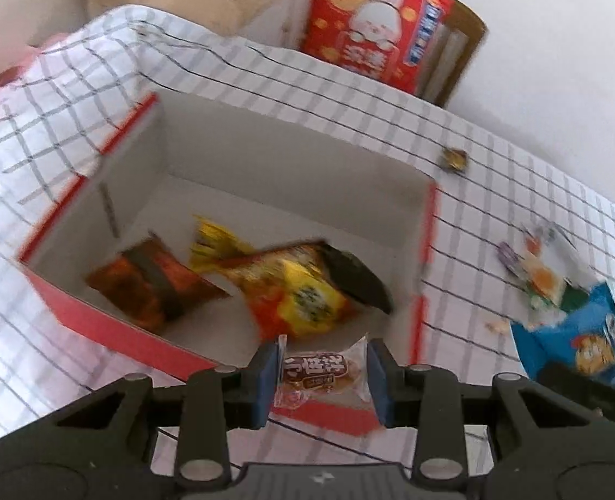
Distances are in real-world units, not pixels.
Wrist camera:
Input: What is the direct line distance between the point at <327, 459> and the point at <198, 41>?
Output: 61.0 cm
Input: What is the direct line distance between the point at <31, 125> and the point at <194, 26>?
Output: 31.7 cm
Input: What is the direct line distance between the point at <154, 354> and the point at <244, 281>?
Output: 9.6 cm
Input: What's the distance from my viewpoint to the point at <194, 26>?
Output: 58.1 cm
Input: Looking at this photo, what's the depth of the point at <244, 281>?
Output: 33.2 cm
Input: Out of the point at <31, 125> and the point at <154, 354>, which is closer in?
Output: The point at <154, 354>
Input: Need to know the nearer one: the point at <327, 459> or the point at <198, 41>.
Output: The point at <327, 459>
